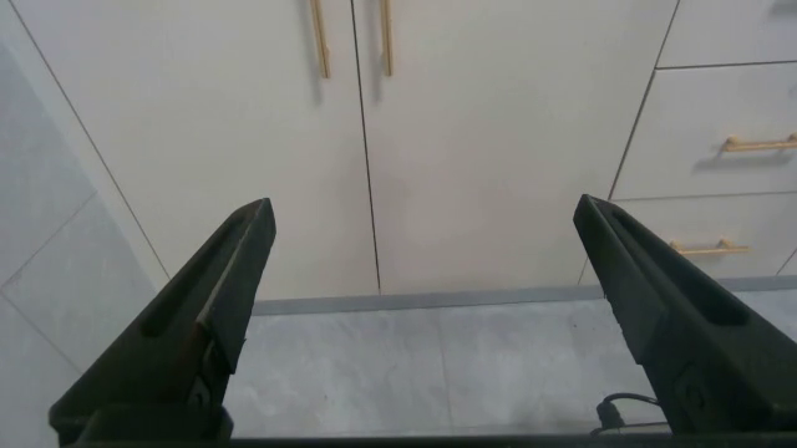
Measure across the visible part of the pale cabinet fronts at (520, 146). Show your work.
Physical size ≈ 40.1 cm
Edge pixels: (370, 146), (624, 146)
Size in pixels = 624 − 370 = 254 px
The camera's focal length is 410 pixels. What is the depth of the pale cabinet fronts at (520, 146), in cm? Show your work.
Distance from the camera = focal length × physical size / size in pixels = 410 × 40.1 / 254 = 64.7 cm
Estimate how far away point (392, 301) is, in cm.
92.6
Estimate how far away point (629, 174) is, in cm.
67.3
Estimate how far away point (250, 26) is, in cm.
49.9
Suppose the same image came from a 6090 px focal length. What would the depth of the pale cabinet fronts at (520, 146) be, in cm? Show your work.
Distance from the camera = focal length × physical size / size in pixels = 6090 × 40.1 / 254 = 961.5 cm
